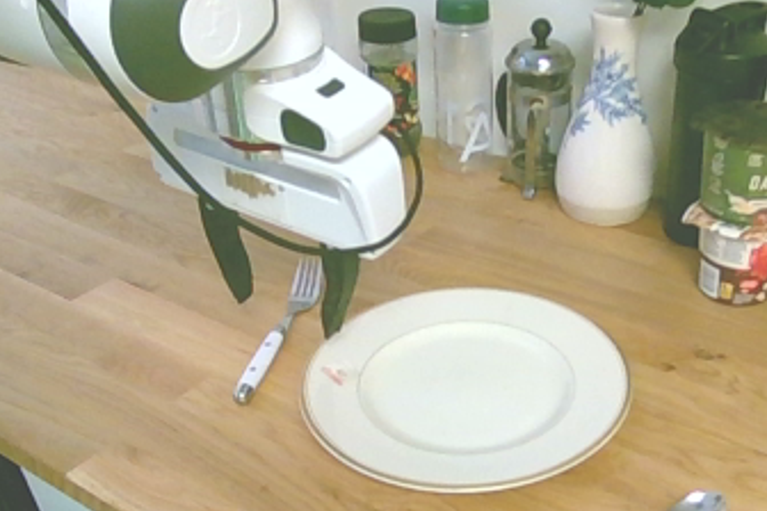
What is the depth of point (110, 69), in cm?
45.4
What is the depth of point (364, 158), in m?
0.571
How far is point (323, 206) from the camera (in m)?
0.605
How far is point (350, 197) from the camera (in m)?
0.586
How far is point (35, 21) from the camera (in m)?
0.451
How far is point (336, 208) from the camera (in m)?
0.600
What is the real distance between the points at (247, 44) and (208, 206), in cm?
21.1
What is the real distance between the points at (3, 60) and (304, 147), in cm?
17.0
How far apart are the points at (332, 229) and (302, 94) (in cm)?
9.4
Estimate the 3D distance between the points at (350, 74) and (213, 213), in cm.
16.5
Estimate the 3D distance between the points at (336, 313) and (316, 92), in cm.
17.8
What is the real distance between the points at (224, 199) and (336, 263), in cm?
9.4
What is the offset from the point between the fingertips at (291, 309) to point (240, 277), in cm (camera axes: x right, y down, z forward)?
-3.8, -2.5, -0.6
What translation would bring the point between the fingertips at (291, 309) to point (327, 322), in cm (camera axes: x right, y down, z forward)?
3.4, 1.3, -3.0
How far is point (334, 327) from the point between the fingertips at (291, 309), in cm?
4.9
